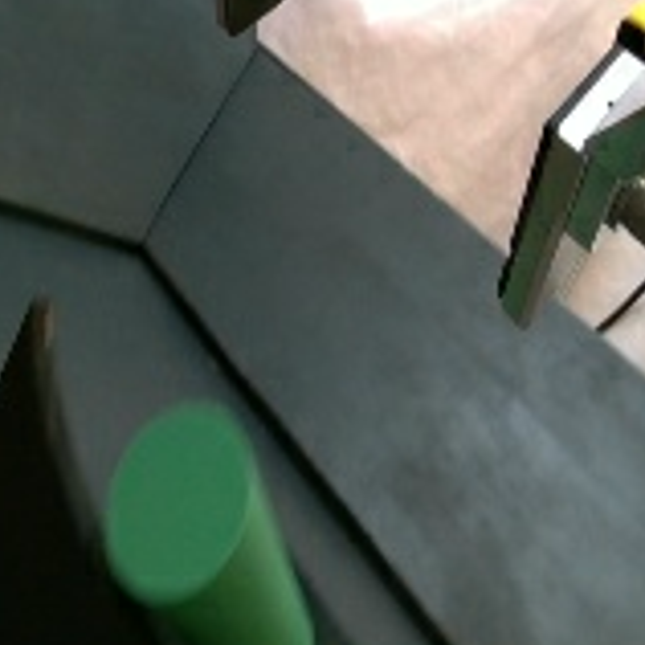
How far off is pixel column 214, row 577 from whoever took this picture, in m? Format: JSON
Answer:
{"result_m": 0.13}
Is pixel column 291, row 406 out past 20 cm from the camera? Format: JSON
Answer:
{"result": true}
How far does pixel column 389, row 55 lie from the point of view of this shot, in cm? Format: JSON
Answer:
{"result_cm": 63}
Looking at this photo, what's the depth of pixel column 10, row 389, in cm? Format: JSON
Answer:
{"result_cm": 17}
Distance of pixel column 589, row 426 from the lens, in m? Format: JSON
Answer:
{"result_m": 0.40}
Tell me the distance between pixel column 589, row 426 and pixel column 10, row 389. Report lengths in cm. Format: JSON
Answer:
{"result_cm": 34}
